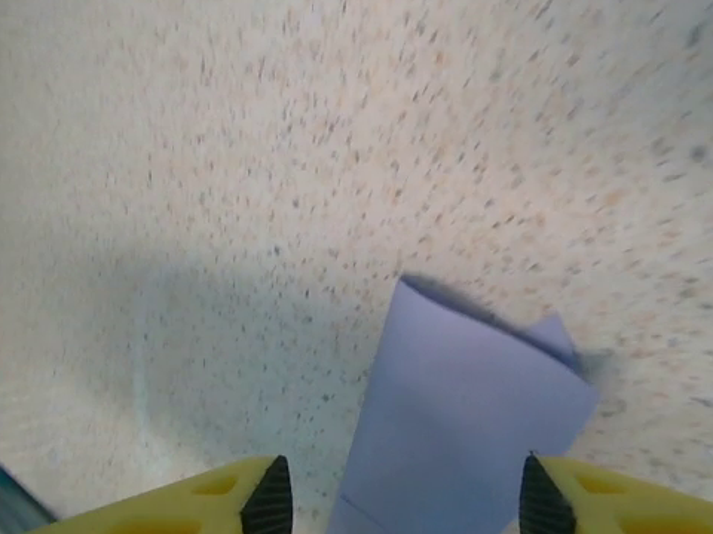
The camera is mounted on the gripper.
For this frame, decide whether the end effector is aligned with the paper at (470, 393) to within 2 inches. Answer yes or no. no
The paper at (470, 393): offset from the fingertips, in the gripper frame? right: 1.0 inches; down: 2.5 inches; forward: 4.0 inches
